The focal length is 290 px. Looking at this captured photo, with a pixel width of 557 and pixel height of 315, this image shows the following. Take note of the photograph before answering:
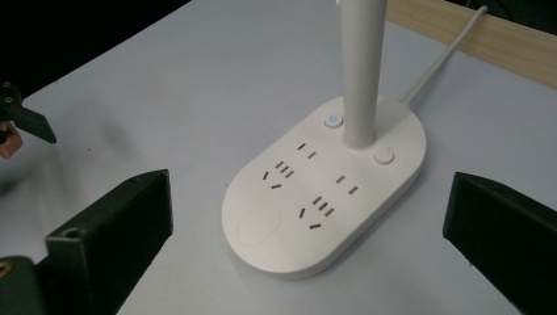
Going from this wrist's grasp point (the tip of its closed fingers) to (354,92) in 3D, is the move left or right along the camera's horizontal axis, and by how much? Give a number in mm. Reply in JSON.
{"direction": "right", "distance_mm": 38}

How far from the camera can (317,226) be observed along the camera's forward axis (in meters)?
0.20

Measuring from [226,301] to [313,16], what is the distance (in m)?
0.35

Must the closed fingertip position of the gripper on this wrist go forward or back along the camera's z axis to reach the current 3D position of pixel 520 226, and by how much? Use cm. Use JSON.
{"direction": "back", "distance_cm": 4.6}

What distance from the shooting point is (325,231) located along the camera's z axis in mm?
195

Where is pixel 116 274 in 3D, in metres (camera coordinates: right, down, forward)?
(-0.037, 0.027, 0.065)

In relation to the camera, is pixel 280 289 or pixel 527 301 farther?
pixel 280 289

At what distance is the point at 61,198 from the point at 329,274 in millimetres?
292

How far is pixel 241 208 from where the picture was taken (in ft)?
0.71

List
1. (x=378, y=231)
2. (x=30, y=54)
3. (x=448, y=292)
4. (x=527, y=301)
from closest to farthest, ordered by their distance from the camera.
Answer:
1. (x=527, y=301)
2. (x=448, y=292)
3. (x=378, y=231)
4. (x=30, y=54)

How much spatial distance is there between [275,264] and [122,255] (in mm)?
137

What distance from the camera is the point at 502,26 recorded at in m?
0.30

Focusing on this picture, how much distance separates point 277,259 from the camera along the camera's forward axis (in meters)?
0.19

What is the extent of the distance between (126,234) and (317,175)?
16.5cm

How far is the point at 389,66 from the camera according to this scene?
0.30 m

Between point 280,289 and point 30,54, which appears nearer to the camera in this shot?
point 280,289

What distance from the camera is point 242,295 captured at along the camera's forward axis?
21.3 centimetres

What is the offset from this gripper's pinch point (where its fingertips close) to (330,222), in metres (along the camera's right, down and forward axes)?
(0.027, 0.039, 0.085)

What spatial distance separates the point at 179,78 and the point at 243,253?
0.869 feet

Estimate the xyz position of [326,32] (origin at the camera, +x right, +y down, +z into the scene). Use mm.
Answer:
(61, -157, 356)

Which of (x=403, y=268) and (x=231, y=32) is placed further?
(x=231, y=32)

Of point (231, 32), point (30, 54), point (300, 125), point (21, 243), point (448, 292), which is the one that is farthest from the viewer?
point (30, 54)

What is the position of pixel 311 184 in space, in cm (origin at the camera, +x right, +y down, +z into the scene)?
(2.6, 2.0, 21.6)

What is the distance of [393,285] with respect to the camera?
0.20 metres

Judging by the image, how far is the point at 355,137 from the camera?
21.1cm

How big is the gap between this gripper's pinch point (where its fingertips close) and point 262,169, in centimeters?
12.2

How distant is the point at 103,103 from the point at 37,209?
15.1cm
